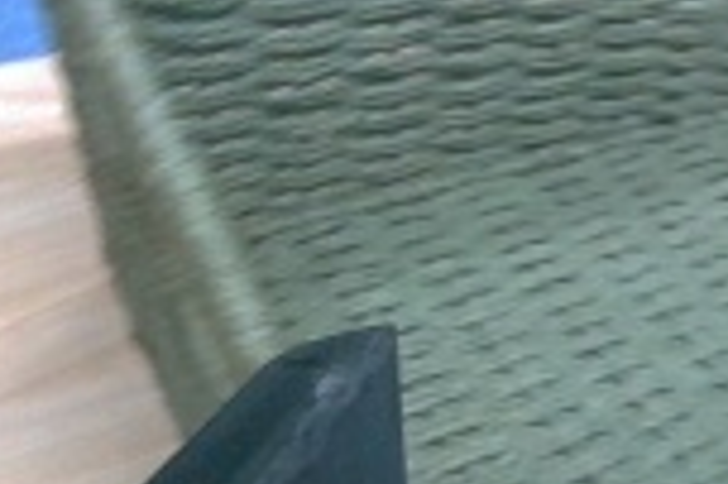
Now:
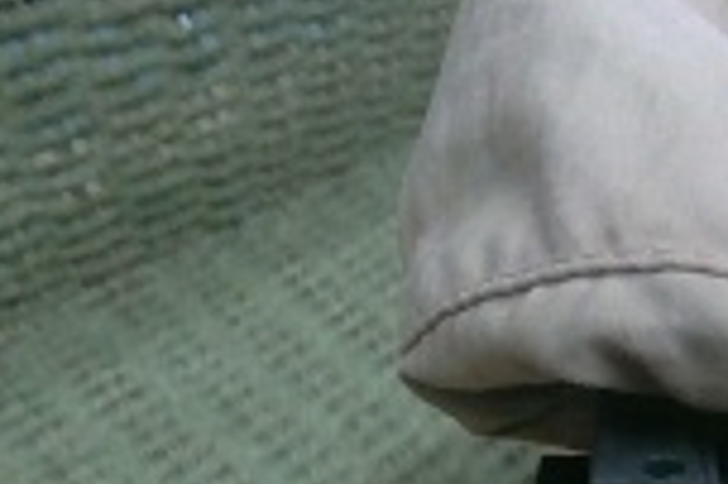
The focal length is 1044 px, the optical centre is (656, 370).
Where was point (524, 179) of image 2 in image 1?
out of view
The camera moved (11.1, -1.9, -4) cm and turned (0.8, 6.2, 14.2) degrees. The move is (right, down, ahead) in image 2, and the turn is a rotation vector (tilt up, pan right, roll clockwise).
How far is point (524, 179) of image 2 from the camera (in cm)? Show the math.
In image 1: out of view, so can't triangulate
Depth by eye ≈ 9.5 cm
